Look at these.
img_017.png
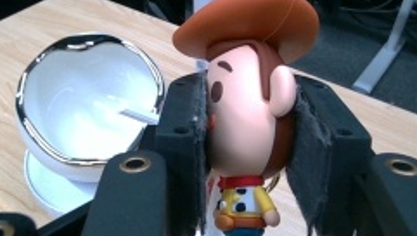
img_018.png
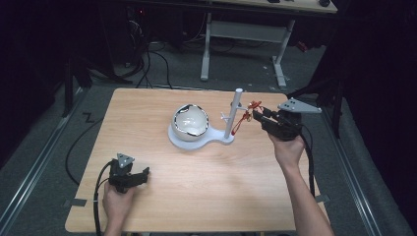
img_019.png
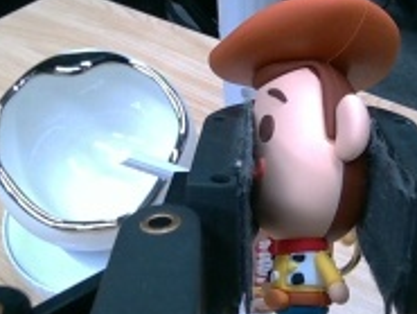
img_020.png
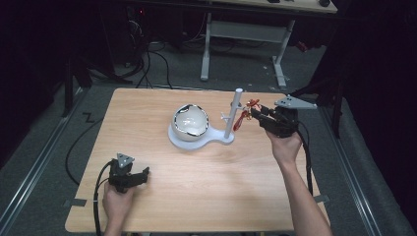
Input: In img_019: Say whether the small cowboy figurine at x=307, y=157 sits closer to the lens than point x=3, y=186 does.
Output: Yes
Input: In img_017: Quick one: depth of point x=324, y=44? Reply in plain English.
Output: Looks like 1.672 m.
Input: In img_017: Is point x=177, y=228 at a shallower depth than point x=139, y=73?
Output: Yes
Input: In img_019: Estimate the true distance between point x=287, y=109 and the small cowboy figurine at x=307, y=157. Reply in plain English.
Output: They're about 0.011 m apart.
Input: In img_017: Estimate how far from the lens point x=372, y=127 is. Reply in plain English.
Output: Depth: 0.420 m.
